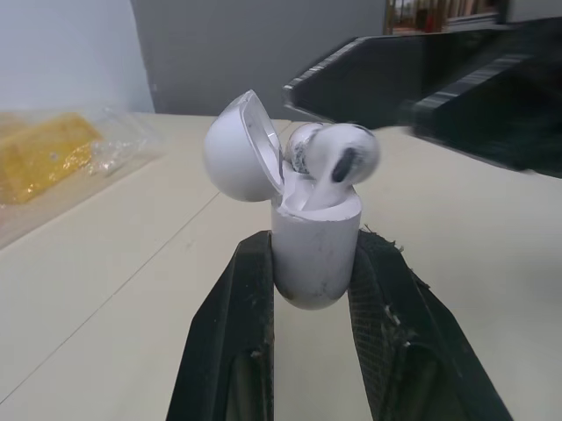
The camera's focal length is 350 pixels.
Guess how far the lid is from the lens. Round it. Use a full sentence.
The estimated depth of the lid from the camera is 7 cm.
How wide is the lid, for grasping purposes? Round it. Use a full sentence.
Side to side, the width of the lid is about 2 cm.
